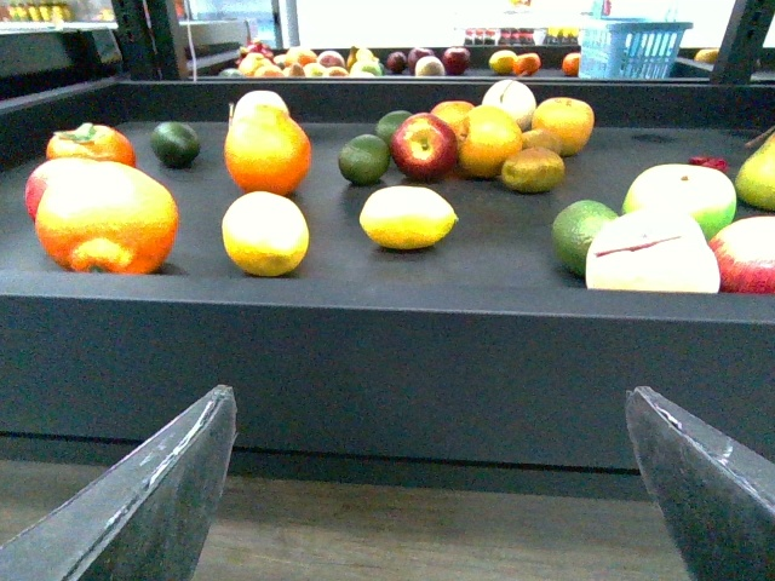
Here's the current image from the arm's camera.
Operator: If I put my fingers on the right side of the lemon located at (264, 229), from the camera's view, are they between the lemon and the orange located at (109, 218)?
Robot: no
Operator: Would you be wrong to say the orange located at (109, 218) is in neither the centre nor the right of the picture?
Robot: no
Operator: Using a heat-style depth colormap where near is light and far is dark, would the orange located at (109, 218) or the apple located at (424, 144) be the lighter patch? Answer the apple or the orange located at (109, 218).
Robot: the orange
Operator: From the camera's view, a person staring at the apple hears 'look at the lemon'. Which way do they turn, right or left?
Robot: left
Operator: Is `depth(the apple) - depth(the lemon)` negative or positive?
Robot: positive
